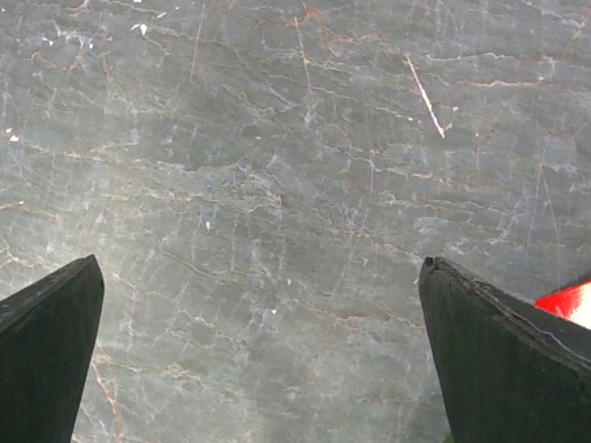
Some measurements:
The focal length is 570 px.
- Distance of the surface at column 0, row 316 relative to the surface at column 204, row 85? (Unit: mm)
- 345 mm
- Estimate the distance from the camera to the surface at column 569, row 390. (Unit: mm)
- 79 mm
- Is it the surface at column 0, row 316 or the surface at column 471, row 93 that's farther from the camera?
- the surface at column 471, row 93
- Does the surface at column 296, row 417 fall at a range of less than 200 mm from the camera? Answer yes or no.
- no
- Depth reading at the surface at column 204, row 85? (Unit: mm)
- 422 mm
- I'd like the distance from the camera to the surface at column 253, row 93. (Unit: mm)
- 423 mm
